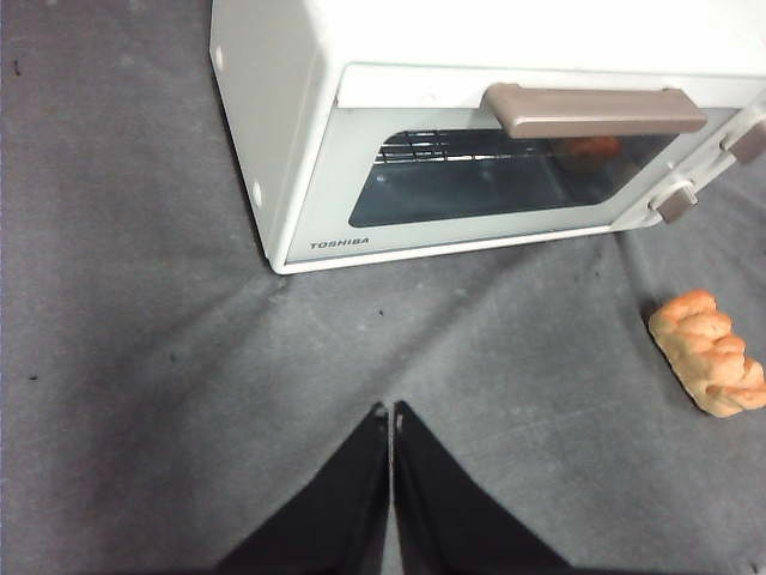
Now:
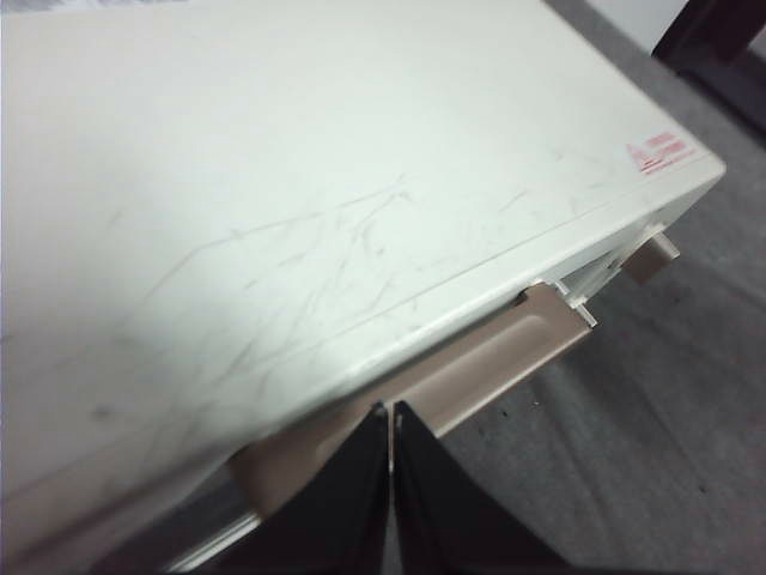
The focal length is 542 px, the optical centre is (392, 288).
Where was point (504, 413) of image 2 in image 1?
[598, 274]
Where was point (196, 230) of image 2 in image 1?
out of view
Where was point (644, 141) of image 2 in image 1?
out of view
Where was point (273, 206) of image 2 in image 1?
out of view
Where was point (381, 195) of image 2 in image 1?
out of view
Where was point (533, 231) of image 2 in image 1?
[686, 47]
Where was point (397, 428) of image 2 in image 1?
on the gripper
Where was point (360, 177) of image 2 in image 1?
out of view
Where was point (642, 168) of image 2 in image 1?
out of view
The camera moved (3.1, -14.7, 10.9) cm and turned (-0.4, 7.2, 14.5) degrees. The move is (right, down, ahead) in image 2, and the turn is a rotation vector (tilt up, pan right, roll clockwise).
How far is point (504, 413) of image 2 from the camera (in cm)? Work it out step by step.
Match in image 1: (598, 274)
Lens distortion: small
Corrected for the turn = (598, 274) rotated by (0.4, -7.2, -14.5) degrees = (514, 230)
Parallax in y = 230 - 413 = -183 px
Pixels from centre = 230 - 288 = -58 px
Depth = (focal length * move down - pixels from centre * move ahead) / parallax = (542 * (-14.7) - (-58) * 10.9) / (-183) = (-7967.4 - (-632.2)) / (-183) = -7335.2 / (-183) = 40.1 cm
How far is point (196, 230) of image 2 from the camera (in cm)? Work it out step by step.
Match in image 1: out of view, so can't triangulate
Depth by eye ~ 16.4 cm
